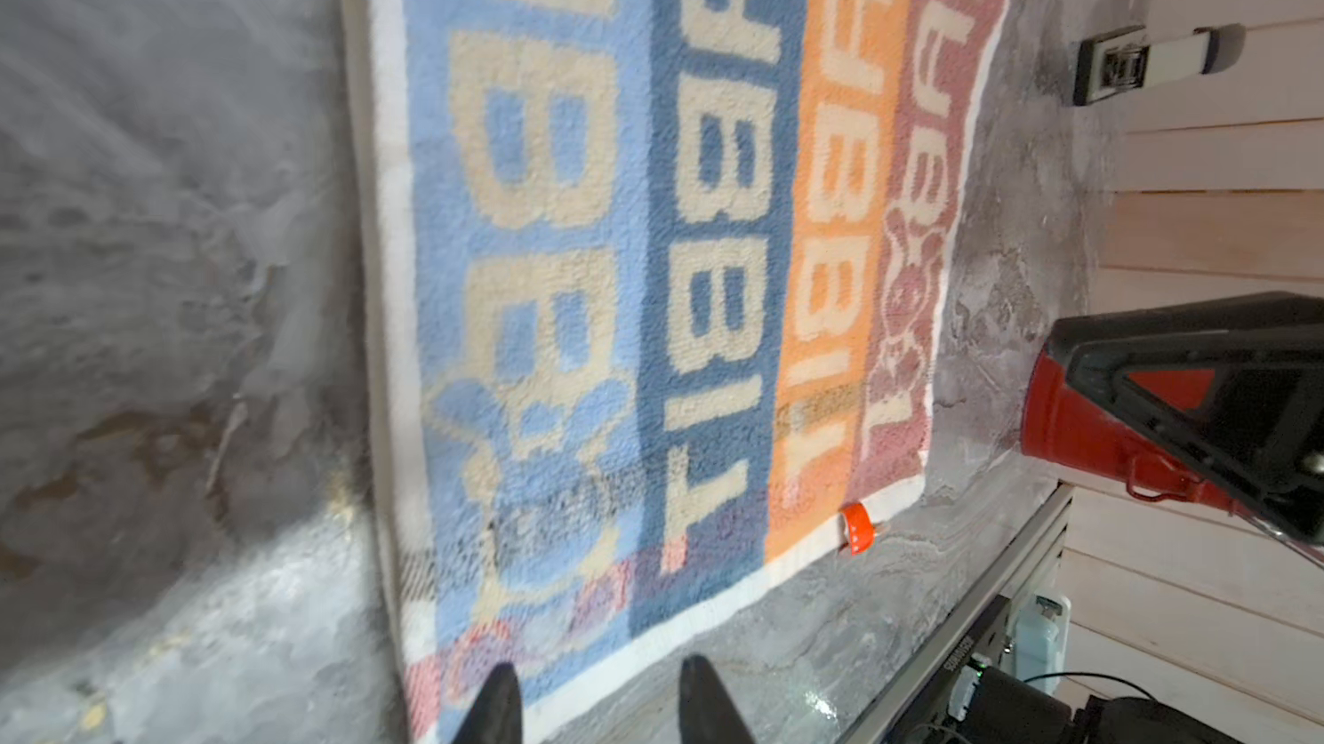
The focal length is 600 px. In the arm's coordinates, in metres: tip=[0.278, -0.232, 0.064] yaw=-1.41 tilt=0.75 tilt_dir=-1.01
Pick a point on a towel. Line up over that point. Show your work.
Towel: at (673, 7)
Where the gripper would land: (456, 572)
Gap right in the picture ≈ 0.060 m
Gap up in the picture ≈ 0.115 m
Picture right, in the arm's axes = (cos(yaw), sin(yaw)) = (cos(-1.41), sin(-1.41)) = (0.160, -0.987)
Picture up, in the arm's axes = (-sin(yaw), cos(yaw)) = (0.987, 0.160)
Move = gap right * picture right + gap up * picture up = 0.060 * (0.160, -0.987) + 0.115 * (0.987, 0.160) = (0.123, -0.041) m
Goal = tip + move = (0.278, -0.232) + (0.123, -0.041) = (0.401, -0.273) m
Length of the move = sqrt(0.123^2 + (-0.041)^2) = 0.130 m
Already lined up (within 0.02 m)? 0.130 >= 0.02, so no
